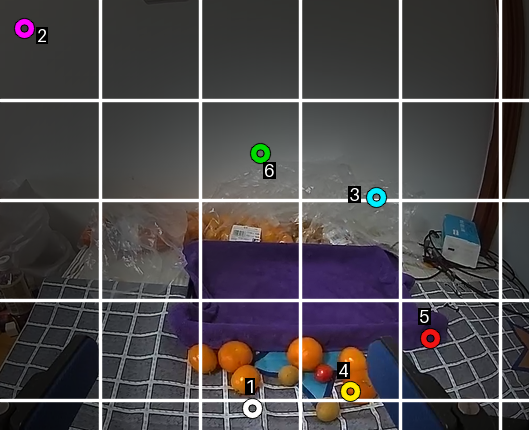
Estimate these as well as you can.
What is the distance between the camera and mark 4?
30.2cm
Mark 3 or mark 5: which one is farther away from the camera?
mark 3
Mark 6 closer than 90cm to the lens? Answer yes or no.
yes
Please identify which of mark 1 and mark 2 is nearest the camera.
mark 1
